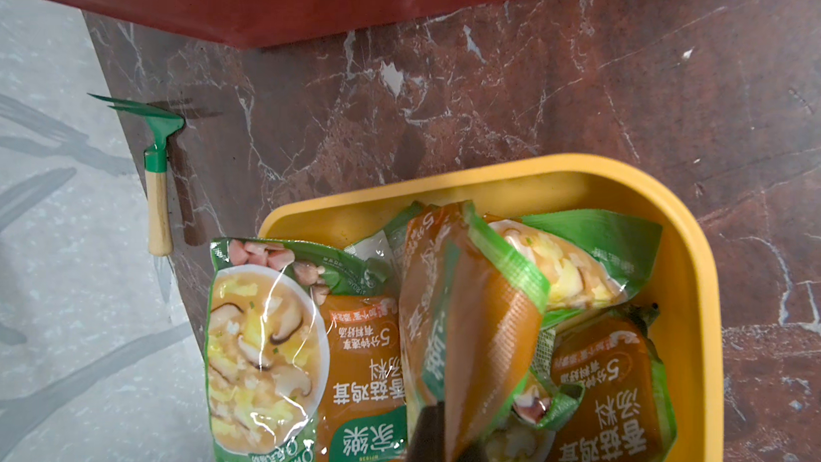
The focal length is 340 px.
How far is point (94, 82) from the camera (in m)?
0.387
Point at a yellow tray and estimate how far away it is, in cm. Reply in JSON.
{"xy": [556, 182], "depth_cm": 13.5}
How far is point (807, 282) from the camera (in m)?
0.151
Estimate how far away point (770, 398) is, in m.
0.169
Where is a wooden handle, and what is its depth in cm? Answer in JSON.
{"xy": [161, 241], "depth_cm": 36.3}
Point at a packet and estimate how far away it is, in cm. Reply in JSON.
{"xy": [305, 381], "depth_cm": 19.5}
